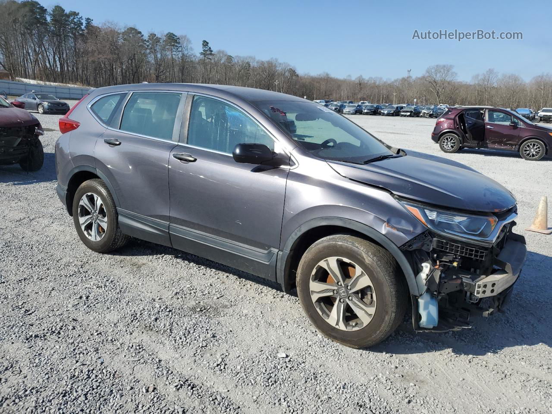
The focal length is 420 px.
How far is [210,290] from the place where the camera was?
4.03 m

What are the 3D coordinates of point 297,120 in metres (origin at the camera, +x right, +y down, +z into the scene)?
(0.19, -0.77, 3.78)

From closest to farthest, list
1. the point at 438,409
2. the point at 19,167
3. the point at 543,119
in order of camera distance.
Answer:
the point at 438,409, the point at 19,167, the point at 543,119

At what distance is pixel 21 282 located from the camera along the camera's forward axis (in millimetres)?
4020

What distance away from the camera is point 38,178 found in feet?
28.0

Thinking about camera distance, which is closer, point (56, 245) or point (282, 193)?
point (282, 193)

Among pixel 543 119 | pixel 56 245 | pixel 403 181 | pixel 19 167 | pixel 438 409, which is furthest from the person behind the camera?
pixel 543 119

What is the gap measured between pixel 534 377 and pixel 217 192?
8.85 ft

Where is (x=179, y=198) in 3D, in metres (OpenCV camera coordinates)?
(-0.88, -0.08, 3.86)

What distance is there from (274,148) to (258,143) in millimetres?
137

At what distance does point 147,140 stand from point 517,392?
365 cm

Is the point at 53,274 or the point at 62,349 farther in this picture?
the point at 53,274

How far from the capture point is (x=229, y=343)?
3158 millimetres

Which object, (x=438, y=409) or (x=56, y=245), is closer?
(x=438, y=409)

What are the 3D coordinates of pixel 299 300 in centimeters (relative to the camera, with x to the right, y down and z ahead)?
(19, 76, 343)

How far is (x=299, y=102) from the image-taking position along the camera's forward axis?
4246 millimetres

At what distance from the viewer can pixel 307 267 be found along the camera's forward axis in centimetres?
321

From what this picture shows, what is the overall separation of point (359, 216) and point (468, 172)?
4.73 ft

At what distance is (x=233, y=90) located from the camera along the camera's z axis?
3.91 meters

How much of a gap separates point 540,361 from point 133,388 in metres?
2.85

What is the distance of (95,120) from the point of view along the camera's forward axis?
4.67 meters

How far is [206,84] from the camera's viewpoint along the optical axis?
4227 millimetres

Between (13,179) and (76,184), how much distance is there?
14.8 ft
